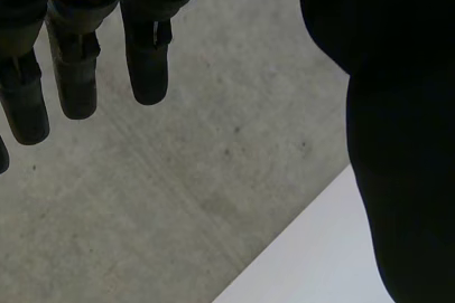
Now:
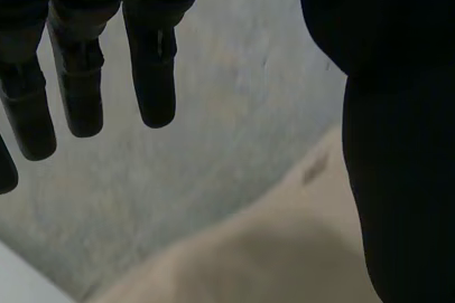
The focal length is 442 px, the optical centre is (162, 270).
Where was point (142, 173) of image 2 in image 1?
out of view
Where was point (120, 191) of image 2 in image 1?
out of view
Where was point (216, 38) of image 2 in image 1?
[21, 292]
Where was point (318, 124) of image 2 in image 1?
out of view
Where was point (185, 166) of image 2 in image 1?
out of view
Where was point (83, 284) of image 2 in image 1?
out of view
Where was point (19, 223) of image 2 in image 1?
out of view
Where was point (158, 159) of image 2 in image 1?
out of view
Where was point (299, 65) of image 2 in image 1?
out of view
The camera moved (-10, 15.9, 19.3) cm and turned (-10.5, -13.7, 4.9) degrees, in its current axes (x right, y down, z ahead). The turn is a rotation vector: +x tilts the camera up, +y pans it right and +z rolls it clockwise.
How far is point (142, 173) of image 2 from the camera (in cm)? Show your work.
Same point in image 1: out of view, so can't triangulate
Estimated depth ≈ 46.0 cm
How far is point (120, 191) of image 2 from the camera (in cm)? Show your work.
Same point in image 1: out of view, so can't triangulate
Estimated depth ≈ 46.2 cm
